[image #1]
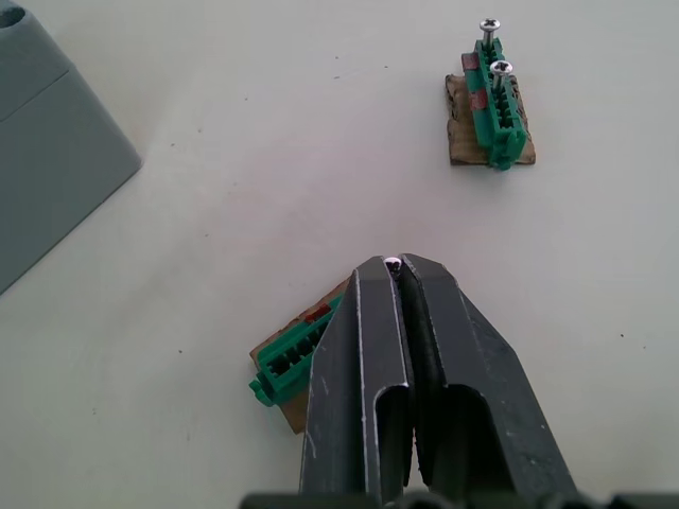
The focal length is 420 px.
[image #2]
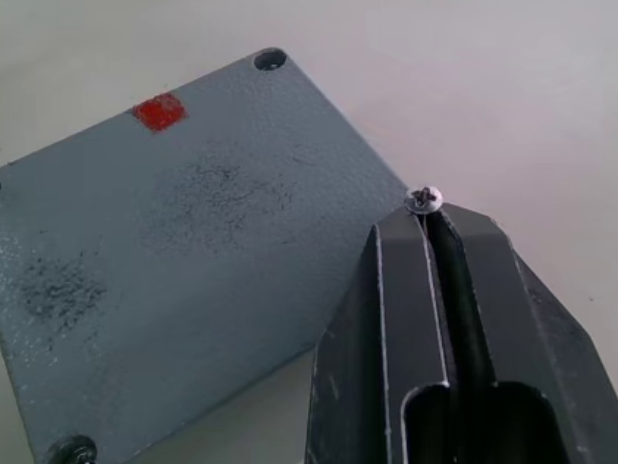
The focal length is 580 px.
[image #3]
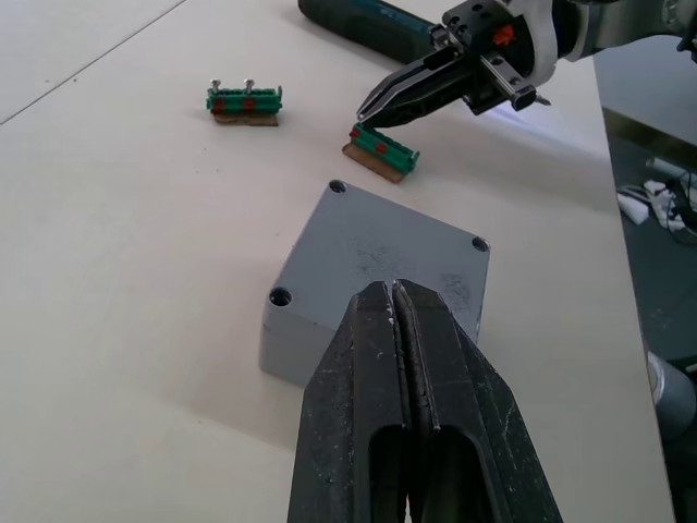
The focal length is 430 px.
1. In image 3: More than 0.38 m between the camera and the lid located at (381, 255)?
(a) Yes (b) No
(b)
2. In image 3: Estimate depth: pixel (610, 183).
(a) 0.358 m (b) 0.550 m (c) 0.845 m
(a)
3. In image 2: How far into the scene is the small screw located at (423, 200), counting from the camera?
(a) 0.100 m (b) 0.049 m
(a)
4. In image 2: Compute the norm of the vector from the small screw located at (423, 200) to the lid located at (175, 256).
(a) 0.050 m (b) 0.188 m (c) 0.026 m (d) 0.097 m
(a)
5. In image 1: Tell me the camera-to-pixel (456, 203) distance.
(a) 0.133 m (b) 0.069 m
(a)
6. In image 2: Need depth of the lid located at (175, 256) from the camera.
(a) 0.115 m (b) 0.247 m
(a)
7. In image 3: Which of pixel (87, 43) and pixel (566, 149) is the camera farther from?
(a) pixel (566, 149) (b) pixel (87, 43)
(a)
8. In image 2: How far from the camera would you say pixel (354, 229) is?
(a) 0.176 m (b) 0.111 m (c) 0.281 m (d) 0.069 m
(b)
